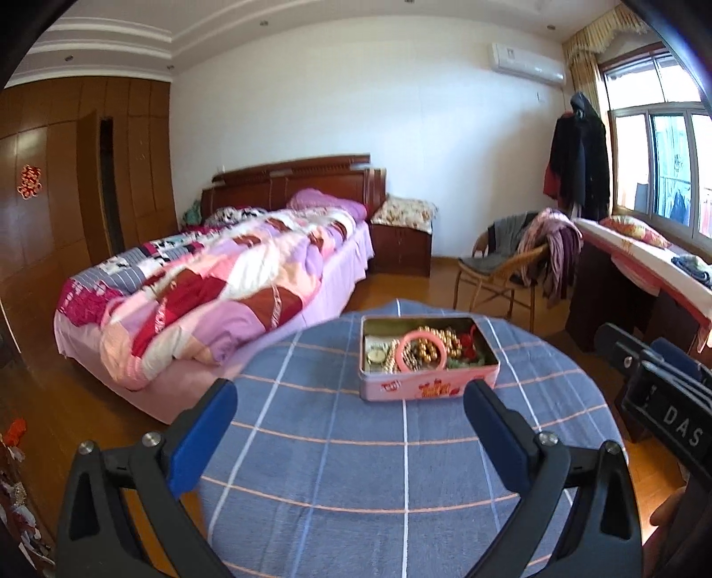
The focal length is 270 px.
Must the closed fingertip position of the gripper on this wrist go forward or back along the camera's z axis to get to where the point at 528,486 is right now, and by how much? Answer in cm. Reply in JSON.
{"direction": "back", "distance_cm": 7.9}

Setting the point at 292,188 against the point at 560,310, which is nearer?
the point at 560,310

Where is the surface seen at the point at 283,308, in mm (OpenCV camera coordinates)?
(-189, 17, 788)

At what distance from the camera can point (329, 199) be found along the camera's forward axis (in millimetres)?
2124

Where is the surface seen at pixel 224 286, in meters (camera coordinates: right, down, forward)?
(-0.432, -0.059, 0.887)

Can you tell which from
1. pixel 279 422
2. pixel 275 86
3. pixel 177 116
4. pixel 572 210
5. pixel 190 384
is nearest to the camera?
pixel 279 422

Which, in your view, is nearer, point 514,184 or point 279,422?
point 279,422

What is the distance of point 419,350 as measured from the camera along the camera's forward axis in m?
0.41

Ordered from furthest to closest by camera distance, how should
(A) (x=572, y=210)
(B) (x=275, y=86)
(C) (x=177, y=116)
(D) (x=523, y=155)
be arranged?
(C) (x=177, y=116), (B) (x=275, y=86), (D) (x=523, y=155), (A) (x=572, y=210)

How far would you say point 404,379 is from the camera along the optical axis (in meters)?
0.34

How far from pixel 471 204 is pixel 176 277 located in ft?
7.85

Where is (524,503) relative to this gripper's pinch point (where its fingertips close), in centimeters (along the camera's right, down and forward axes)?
(4.2, 1.3, -8.9)

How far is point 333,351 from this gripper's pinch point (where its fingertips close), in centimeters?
32.0

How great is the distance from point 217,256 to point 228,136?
236.1 cm

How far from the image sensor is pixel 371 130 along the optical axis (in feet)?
7.09

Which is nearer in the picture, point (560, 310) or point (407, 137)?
point (560, 310)

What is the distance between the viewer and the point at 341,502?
8.56 inches

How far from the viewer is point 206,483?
0.22 metres

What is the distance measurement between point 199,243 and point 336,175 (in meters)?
1.40

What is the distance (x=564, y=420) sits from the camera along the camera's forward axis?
25.4 centimetres

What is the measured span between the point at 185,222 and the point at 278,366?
10.269 ft

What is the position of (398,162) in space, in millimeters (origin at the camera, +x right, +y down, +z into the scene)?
(466, -1289, 2244)

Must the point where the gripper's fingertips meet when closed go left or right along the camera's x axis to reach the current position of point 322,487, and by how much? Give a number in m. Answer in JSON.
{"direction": "left", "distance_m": 0.025}

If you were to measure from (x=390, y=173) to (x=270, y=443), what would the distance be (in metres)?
2.48

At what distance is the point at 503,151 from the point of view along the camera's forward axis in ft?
6.36

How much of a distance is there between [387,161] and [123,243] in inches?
114.70

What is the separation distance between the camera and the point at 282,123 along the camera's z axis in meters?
2.29
